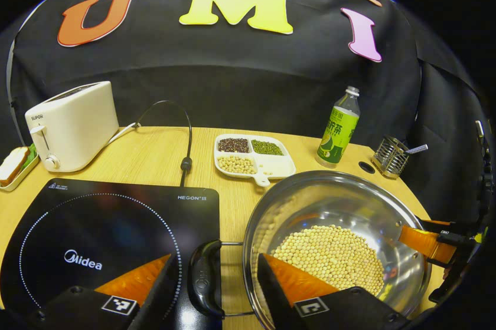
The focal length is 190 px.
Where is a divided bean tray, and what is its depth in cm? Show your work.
Position in the image: (255, 155)
Edge pixels: (214, 156), (294, 165)
Apparent size = √((294 − 214)² + (165 − 156)²) = 81 px
Physical size ≈ 15.0 cm
Depth = focal length × physical size ÷ apparent size = 190 × 15.0 ÷ 81 = 35.2 cm
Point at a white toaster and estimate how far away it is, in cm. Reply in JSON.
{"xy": [75, 126], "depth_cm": 24.8}
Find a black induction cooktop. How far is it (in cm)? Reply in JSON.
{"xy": [107, 235], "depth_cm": 16.0}
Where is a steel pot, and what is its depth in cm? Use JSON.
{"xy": [320, 200], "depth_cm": 22.2}
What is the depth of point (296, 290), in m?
0.088
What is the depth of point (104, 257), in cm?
13.9
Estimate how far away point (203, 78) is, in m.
0.478
